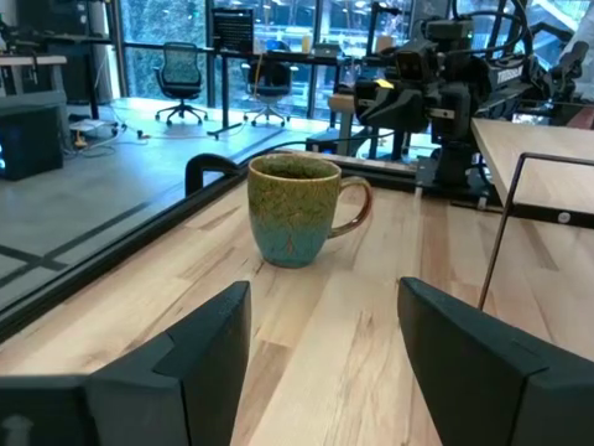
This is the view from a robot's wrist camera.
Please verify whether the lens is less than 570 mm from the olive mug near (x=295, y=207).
Yes.
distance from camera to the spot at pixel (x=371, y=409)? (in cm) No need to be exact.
Roughly 30 cm.
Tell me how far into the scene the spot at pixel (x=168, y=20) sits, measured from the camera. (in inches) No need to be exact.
The depth is 185 in.
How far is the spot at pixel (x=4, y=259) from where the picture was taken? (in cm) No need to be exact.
It's 202 cm away.
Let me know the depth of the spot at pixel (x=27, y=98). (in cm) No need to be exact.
Approximately 323 cm.
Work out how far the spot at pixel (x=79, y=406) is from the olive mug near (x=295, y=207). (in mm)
386 mm
